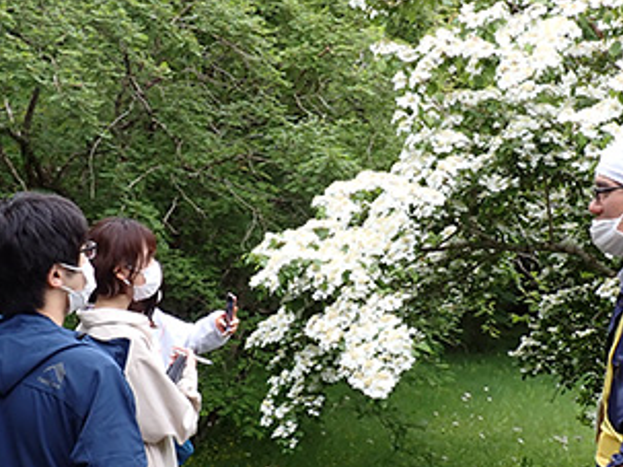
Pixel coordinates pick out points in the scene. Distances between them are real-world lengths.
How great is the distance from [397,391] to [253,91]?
3.73 m

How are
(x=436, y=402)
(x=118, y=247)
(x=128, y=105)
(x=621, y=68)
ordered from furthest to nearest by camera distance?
(x=436, y=402) → (x=128, y=105) → (x=621, y=68) → (x=118, y=247)

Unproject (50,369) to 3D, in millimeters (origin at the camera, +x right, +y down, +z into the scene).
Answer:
(-559, 291, 1786)

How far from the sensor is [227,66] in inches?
280

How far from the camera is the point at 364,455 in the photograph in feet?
24.2

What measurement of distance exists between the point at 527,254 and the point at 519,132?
0.87 metres

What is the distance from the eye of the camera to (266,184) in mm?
7001

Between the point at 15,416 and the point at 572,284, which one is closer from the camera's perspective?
the point at 15,416

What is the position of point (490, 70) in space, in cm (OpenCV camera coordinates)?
(87, -79, 417)

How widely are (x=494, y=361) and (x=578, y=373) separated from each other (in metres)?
6.51

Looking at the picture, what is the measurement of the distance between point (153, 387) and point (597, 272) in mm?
3169

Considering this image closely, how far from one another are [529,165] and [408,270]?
79cm

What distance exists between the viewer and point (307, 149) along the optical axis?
6549 millimetres

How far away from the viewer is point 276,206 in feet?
24.0

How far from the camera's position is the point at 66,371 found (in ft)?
5.85

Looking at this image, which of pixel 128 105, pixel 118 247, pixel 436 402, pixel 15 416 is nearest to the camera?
pixel 15 416

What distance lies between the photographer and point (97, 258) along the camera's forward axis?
261 cm

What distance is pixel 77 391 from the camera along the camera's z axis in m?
1.78

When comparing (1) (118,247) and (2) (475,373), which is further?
(2) (475,373)

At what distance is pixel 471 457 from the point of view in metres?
7.32

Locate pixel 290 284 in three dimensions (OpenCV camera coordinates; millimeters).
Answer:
(-106, 260, 4234)

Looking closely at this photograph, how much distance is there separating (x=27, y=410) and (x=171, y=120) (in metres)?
5.27

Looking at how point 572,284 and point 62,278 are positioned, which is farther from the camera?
point 572,284
